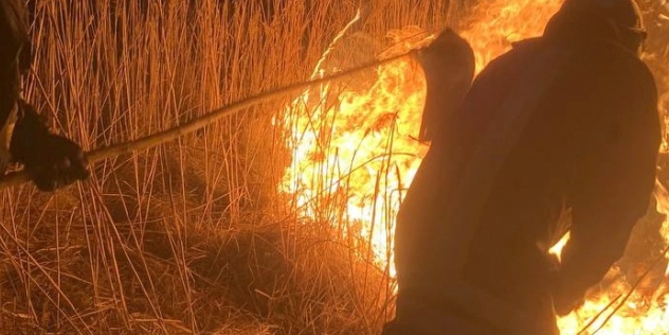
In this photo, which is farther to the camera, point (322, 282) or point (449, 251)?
point (322, 282)

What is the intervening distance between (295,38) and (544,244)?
285 cm

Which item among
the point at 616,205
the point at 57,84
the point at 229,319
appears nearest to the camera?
the point at 616,205

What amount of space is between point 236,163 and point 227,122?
1.35 ft

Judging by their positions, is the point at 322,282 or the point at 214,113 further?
the point at 322,282

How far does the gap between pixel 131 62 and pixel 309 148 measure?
3.25ft

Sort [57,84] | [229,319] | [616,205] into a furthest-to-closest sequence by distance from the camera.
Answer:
[57,84] → [229,319] → [616,205]

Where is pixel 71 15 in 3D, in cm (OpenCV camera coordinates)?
(-123, -72, 384)

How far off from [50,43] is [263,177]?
1.19 metres

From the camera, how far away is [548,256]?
5.86 feet

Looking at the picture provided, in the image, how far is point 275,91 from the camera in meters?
1.87

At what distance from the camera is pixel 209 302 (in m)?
3.57

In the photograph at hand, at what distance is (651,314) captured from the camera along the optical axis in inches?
129

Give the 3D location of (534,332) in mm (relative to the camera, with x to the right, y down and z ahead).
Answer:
(478, 396, 1761)

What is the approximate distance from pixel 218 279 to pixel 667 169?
9.55 ft

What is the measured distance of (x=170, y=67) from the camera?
4.19m

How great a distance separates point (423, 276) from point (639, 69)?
72 cm

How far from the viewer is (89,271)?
3606mm

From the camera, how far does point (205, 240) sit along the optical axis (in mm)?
3943

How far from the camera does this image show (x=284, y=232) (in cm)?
386

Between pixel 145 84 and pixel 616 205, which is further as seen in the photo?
pixel 145 84

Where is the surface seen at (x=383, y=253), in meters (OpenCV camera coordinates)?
(0.24, 0.42, 3.71)

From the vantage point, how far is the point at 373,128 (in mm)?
3670
